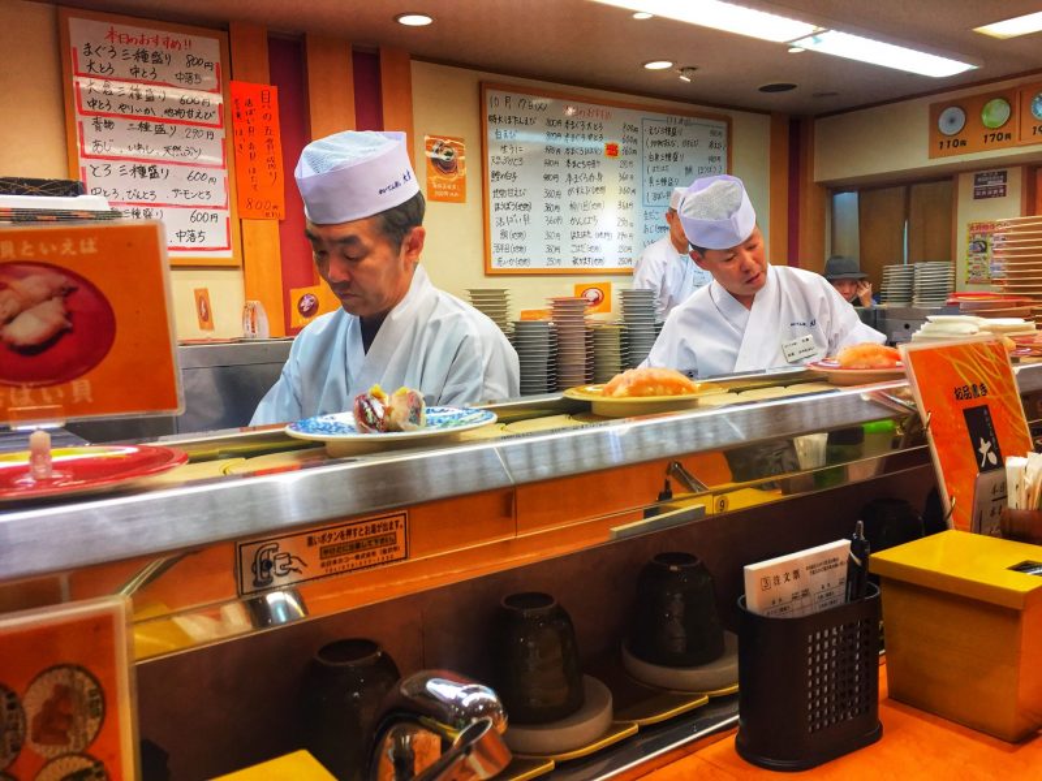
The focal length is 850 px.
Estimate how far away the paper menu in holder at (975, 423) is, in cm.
139.8
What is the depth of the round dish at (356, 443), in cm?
99.7
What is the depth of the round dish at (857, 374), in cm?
154.7
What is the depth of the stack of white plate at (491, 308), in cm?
478.5
